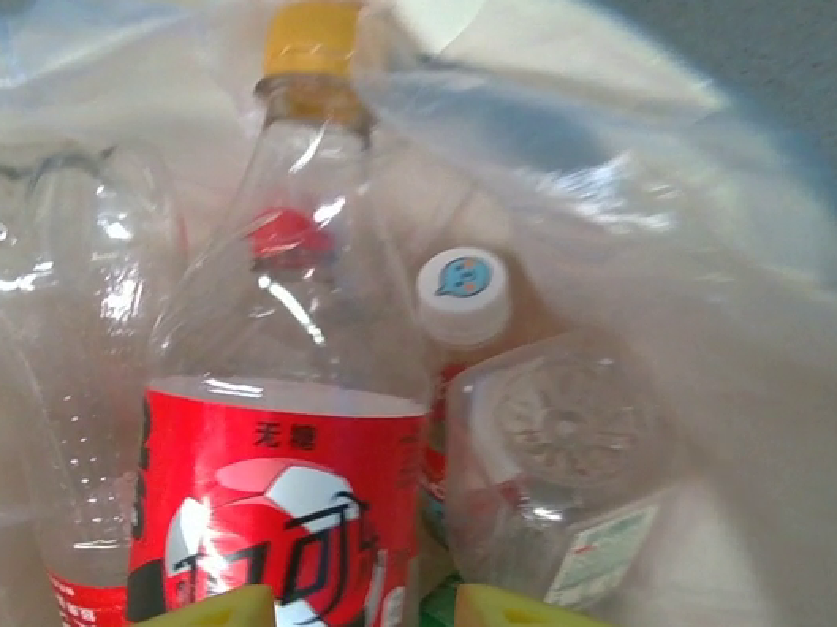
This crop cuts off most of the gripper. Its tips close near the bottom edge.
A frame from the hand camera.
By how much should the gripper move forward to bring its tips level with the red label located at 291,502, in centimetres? Approx. 3.6 cm.
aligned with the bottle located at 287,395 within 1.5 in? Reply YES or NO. YES
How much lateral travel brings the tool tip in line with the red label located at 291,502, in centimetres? 1.5 cm left.
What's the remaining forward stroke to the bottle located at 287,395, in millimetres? 52 mm forward.
